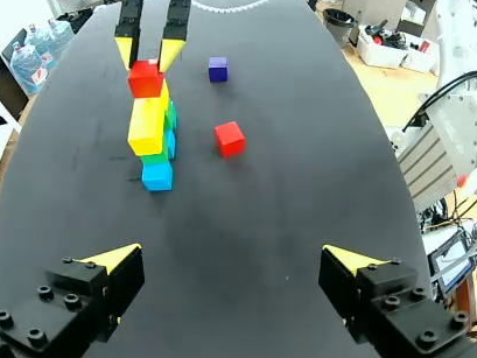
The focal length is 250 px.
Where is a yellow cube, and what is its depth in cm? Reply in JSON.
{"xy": [147, 113], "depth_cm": 25.0}
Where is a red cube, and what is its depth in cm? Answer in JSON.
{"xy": [231, 141], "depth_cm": 30.3}
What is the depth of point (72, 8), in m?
2.218
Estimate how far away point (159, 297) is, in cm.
23.2
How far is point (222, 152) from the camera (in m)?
0.314
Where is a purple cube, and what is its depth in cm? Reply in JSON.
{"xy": [217, 63], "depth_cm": 38.5}
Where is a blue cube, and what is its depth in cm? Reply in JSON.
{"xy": [155, 174], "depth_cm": 27.9}
